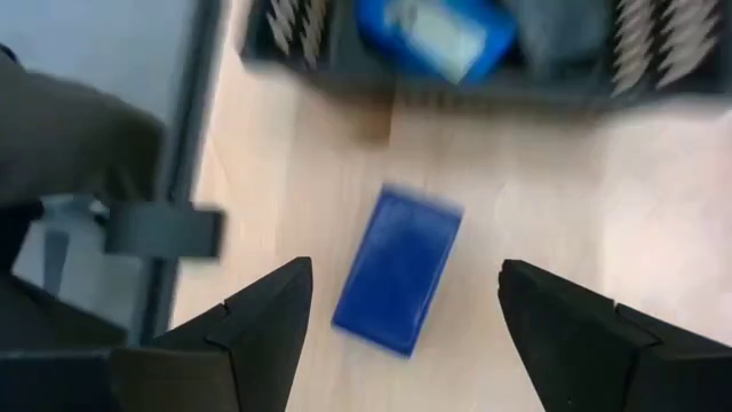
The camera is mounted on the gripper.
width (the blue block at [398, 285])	0.033 m
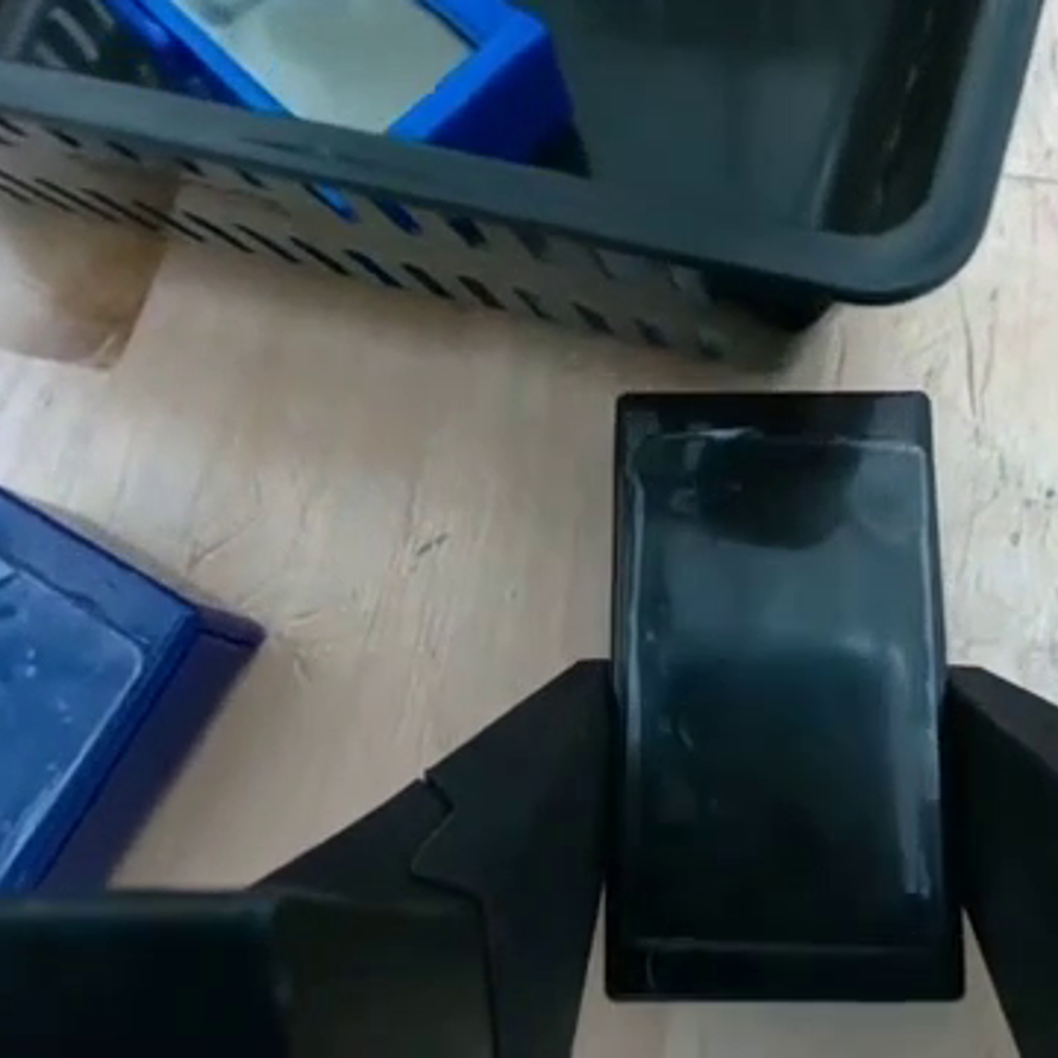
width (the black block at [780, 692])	0.031 m
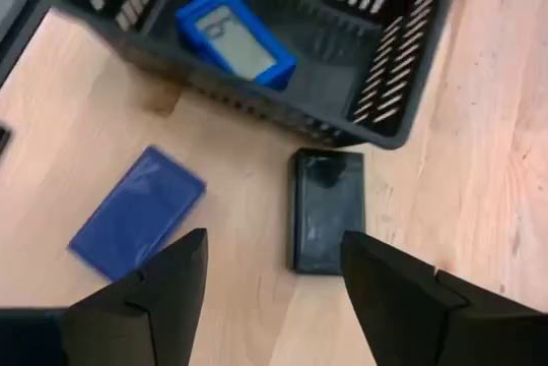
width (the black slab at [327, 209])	0.037 m
